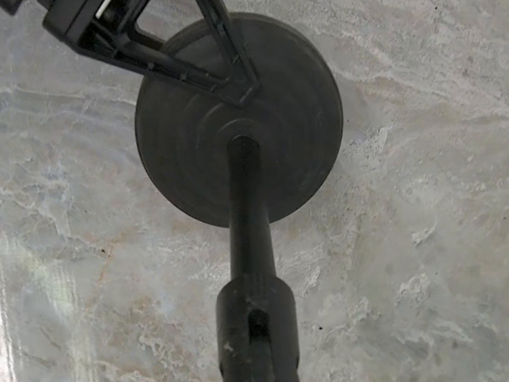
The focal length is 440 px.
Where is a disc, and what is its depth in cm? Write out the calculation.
Location: (189, 125)
Edges: (159, 190), (326, 65)
Apparent span = sqrt((326 - 159)^2 + (190 - 65)^2) = 209 px
Real span ≈ 10.6 cm
Distance = focal length * real span / apparent span = 440 * 10.6 / 209 = 22.3 cm
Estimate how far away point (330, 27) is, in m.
0.35
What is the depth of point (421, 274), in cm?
33.9
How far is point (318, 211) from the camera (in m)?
0.33
